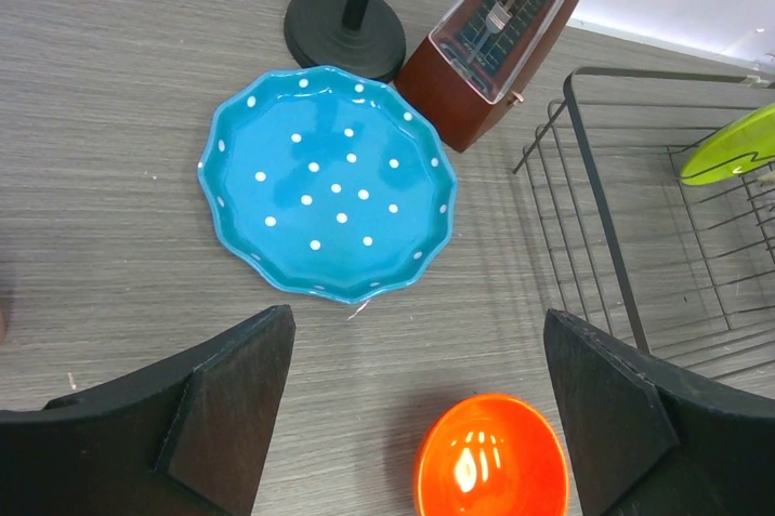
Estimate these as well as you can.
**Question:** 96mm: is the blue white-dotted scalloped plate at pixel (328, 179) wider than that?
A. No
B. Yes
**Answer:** B.

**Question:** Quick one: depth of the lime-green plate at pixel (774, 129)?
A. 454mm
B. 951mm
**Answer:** A.

